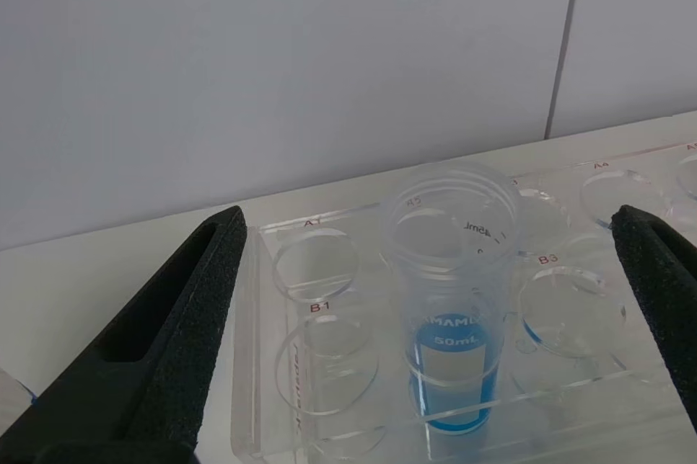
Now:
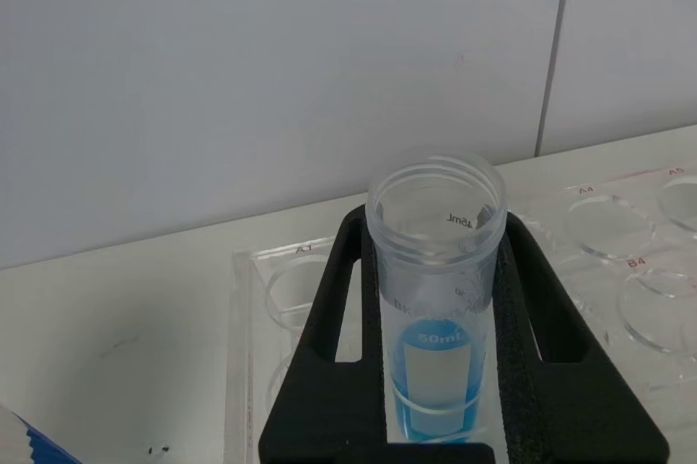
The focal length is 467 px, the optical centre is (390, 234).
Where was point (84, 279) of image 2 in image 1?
[89, 255]
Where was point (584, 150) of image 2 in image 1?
[599, 126]
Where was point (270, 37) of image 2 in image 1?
[277, 3]
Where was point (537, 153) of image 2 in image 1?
[547, 133]
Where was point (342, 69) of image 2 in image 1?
[351, 38]
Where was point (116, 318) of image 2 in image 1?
[122, 293]
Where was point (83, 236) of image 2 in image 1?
[88, 211]
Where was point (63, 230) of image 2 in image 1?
[68, 204]
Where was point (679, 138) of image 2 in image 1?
out of view
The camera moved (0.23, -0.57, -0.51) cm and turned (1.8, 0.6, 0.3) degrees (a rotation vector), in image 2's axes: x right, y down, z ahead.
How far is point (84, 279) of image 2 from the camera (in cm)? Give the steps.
Same point in image 1: (89, 255)
Lens distortion: small
With the camera's turn undone = (89, 255) rotated by (-1.8, -0.6, -0.3) degrees = (82, 272)
Parallax in y = 272 − 279 = -7 px, too small to triangulate
Estimated depth ≈ 28.5 cm
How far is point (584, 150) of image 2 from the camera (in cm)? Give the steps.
Same point in image 1: (599, 126)
Lens distortion: small
With the camera's turn undone = (599, 126) rotated by (-1.8, -0.6, -0.3) degrees = (591, 141)
Parallax in y = 141 − 150 = -9 px, too small to triangulate
Estimated depth ≈ 30.9 cm
